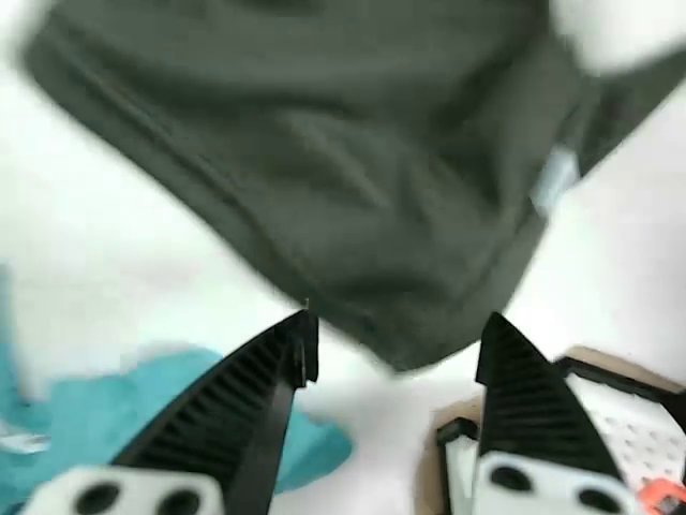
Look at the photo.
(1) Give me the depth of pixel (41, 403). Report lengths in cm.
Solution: 21.2 centimetres
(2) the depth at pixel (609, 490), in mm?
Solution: 70 millimetres
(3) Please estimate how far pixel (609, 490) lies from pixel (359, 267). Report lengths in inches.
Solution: 4.8 inches
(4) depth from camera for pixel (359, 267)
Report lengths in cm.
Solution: 18.4 centimetres
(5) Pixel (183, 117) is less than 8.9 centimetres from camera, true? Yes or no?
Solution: no
